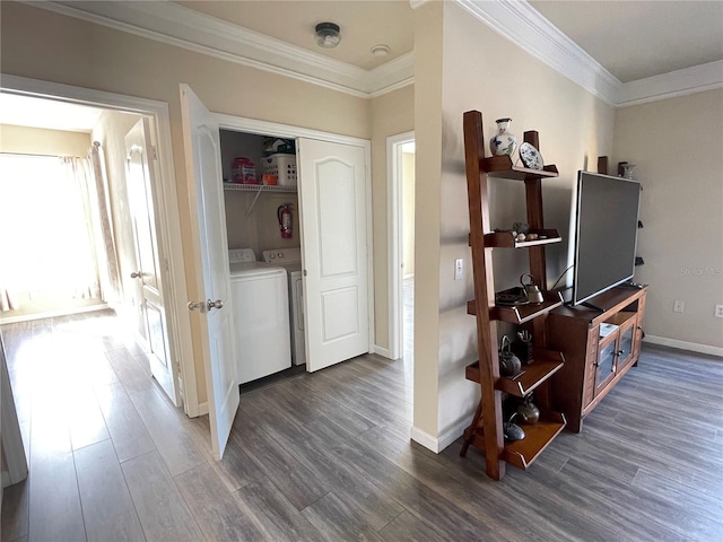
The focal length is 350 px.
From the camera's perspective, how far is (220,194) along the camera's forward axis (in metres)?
2.40

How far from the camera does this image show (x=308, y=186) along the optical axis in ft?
9.48

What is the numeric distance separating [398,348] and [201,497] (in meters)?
2.04

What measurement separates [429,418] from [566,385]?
0.92 m

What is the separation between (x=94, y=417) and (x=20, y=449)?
615mm

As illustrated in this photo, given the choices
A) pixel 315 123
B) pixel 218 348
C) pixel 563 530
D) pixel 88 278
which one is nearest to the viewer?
pixel 563 530

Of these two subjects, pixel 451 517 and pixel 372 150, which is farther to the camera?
pixel 372 150

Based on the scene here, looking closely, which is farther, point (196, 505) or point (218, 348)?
point (218, 348)

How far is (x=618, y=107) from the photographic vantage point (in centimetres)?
359

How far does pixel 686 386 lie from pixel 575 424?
1330 mm

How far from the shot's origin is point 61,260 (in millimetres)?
5047

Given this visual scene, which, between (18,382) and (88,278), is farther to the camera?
(88,278)

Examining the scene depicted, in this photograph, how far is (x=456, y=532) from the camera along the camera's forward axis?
5.01ft

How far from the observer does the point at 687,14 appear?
7.27 feet

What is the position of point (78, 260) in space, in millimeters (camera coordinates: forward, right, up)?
(5160, -4166, 158)

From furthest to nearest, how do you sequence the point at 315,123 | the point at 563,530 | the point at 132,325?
the point at 132,325
the point at 315,123
the point at 563,530

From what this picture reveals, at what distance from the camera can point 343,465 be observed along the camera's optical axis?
196 centimetres

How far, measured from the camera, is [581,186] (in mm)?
2156

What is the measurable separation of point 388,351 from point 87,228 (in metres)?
4.85

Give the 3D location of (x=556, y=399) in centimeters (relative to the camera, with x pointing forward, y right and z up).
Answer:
(229, 127, -84)

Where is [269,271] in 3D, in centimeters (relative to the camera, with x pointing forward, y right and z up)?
(293, -77, 0)

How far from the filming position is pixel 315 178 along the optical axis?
292 centimetres

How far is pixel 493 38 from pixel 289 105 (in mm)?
1475
